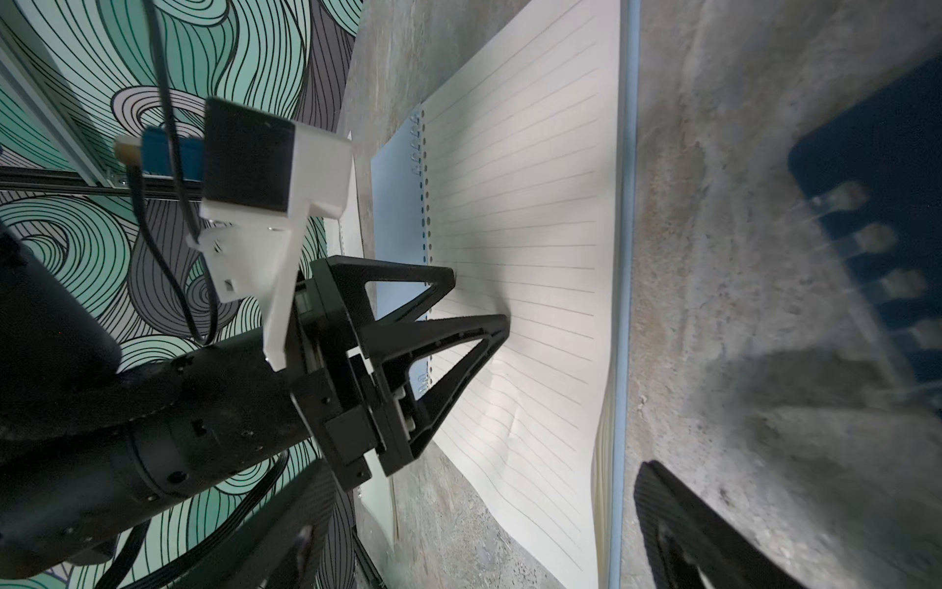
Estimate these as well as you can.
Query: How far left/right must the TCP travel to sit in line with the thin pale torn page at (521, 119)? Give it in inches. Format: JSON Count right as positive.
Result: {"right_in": 0.8}
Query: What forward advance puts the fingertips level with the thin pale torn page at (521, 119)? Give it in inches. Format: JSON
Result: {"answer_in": 4.8}
